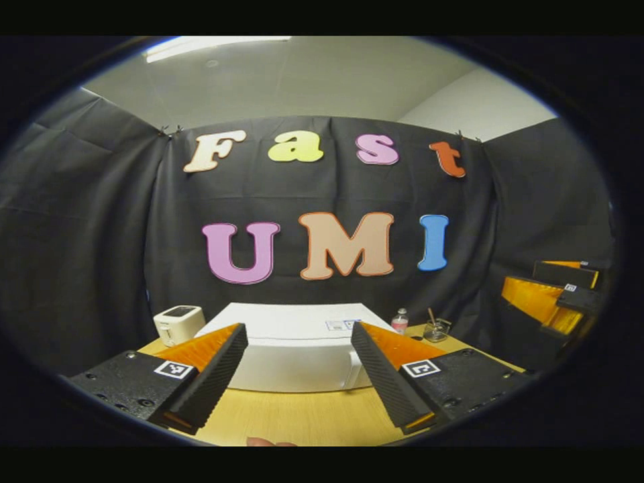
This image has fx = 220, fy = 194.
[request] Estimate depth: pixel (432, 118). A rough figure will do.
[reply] 78 cm.
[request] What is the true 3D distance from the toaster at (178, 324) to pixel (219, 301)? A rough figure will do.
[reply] 21 cm.
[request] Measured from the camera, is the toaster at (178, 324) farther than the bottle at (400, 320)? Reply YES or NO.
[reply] NO.
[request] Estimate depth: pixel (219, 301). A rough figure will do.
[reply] 69 cm.
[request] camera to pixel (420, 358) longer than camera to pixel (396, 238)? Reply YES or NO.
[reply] NO.
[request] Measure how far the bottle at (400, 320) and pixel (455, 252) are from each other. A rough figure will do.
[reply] 37 cm.
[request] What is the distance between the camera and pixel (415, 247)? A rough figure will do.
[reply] 78 cm.
